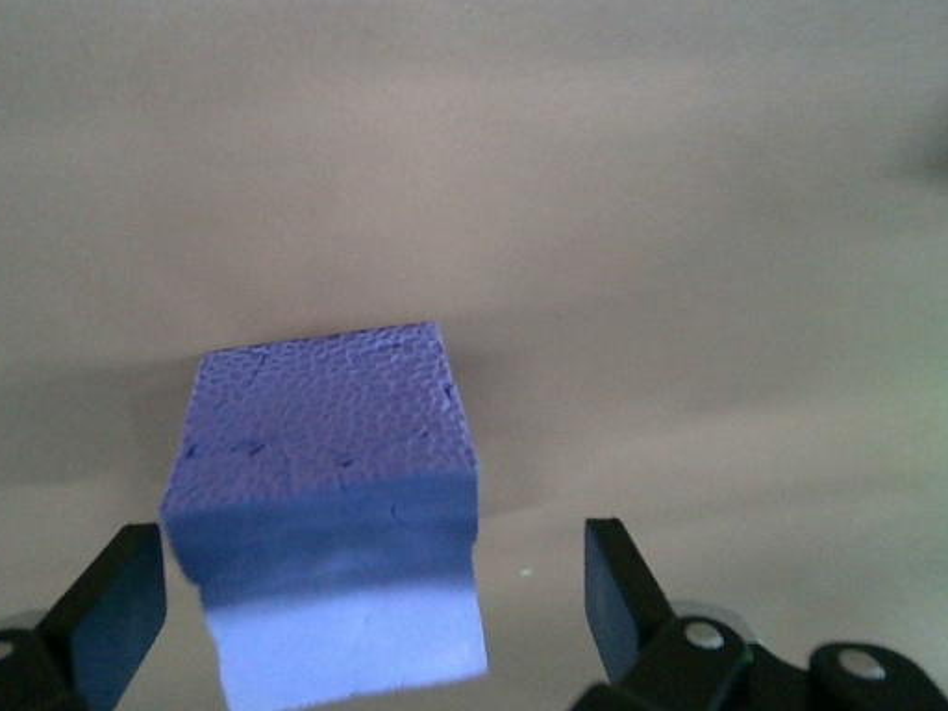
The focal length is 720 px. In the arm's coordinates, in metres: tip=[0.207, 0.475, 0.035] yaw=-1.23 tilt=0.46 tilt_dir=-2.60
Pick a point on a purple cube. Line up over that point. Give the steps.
Purple cube: at (328, 510)
Going straight down, the gripper lands at: (377, 530)
Gap right in the picture ≈ -0.009 m
Gap up in the picture ≈ 0.025 m
Picture right, in the arm's axes = (cos(yaw), sin(yaw)) = (cos(-1.23), sin(-1.23)) = (0.334, -0.942)
Picture up, in the arm's axes = (-sin(yaw), cos(yaw)) = (0.942, 0.334)
Move = gap right × picture right + gap up × picture up = -0.009 × (0.334, -0.942) + 0.025 × (0.942, 0.334) = (0.021, 0.017) m
Goal = tip + move = (0.207, 0.475) + (0.021, 0.017) = (0.228, 0.492) m
Distance to move = √(0.021² + 0.017²) = 0.027 m
Already lined up (within 0.02 m)? 0.027 ≥ 0.02, so no
